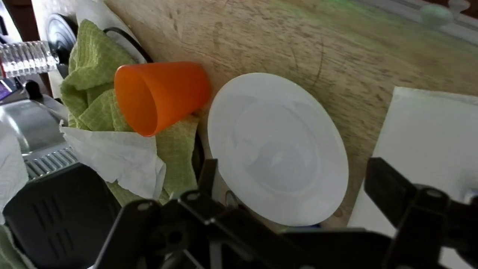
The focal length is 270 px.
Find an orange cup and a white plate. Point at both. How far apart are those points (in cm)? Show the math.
Orange cup: at (164, 95), depth ≈ 26.5 cm
White plate: at (276, 149), depth ≈ 28.7 cm
Offset across the image ≈ 12.4 cm
Depth offset = 28.7 - 26.5 = 2.2 cm
Straight-line distance = √(offset across the image² + depth offset²) = √(12.4² + 2.2²) = 12.6 cm
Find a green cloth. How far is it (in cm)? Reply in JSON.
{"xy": [91, 63], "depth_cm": 38.9}
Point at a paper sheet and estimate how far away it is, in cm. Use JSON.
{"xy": [429, 142], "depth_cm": 19.8}
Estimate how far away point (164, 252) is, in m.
0.113
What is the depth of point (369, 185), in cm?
15.6
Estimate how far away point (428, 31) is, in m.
0.177
